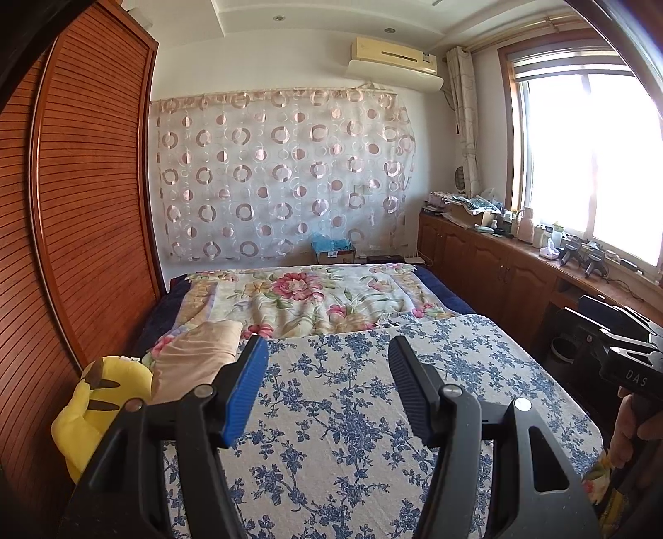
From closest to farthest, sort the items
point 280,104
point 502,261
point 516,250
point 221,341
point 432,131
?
point 221,341
point 516,250
point 502,261
point 280,104
point 432,131

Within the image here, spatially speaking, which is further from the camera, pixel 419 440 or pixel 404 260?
pixel 404 260

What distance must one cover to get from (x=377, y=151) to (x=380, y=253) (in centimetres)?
91.3

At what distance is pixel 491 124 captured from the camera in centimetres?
154.0

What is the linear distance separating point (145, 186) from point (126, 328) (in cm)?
67.5

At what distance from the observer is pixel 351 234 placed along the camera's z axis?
2.196m

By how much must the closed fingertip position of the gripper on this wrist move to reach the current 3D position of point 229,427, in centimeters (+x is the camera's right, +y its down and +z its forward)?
(-3.0, 1.2, -6.7)

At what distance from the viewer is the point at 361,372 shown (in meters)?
0.402

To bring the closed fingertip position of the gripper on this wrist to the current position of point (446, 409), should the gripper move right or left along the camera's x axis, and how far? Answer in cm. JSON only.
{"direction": "right", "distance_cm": 3.8}

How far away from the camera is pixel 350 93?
1.736 meters

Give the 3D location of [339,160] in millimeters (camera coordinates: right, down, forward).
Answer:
(81, -946, 1951)

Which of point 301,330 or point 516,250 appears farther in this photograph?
point 516,250

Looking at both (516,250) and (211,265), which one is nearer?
(516,250)

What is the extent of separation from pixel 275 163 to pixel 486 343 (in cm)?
191.0

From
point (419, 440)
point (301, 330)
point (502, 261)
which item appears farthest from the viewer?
point (502, 261)

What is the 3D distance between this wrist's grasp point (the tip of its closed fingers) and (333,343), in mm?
360

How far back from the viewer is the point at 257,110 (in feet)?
5.443

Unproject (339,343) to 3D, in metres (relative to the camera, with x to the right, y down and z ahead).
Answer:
(0.018, 0.129, 0.477)

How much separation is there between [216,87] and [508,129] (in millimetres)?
2381

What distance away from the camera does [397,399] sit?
34.4cm

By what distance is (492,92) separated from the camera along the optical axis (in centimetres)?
138.6

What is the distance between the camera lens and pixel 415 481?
0.214 metres

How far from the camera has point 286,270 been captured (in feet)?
4.820

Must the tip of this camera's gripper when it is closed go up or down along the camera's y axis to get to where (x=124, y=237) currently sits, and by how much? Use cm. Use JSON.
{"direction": "up", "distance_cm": 19.5}

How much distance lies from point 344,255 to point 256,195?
0.854 m

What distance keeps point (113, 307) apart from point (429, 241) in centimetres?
230.2

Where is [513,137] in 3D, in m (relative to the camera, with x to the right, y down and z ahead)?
(1.424, -1.068, 1.373)
